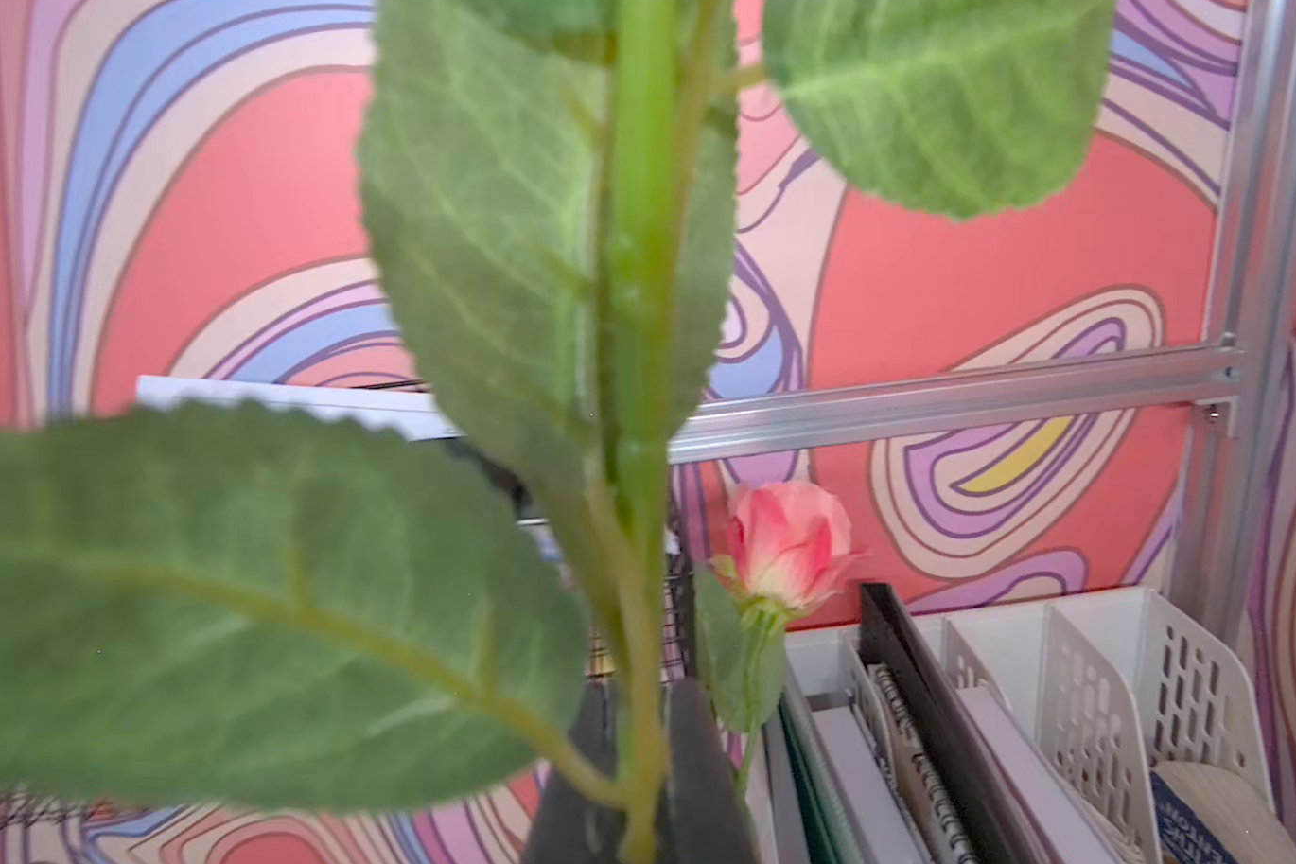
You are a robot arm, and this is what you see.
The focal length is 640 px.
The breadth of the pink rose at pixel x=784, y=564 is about 6.1 cm.
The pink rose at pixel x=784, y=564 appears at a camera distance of 31.4 cm.
